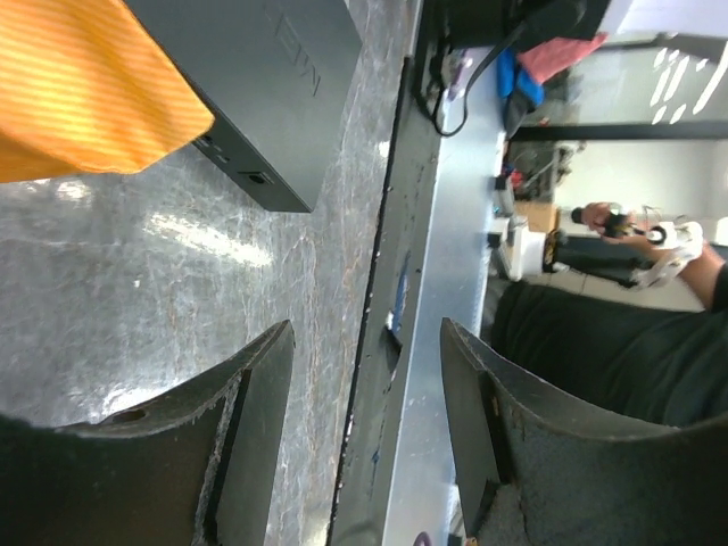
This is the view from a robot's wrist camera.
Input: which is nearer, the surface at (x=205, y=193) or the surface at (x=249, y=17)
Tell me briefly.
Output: The surface at (x=249, y=17), it seems.
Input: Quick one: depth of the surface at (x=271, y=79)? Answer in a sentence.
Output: I'd say 16.4 cm.
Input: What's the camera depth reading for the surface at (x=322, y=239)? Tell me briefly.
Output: 26.5 cm.
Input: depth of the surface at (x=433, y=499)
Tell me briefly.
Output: 61.6 cm.
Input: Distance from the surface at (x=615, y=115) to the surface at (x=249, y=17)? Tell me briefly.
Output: Close to 469.0 cm.
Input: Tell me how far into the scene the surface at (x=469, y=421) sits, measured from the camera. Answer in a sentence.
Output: That's 10.6 cm.
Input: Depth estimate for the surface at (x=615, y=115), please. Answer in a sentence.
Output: It's 401.9 cm away.
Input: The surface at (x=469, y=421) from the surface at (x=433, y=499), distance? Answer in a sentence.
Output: It comes to 58.4 cm.
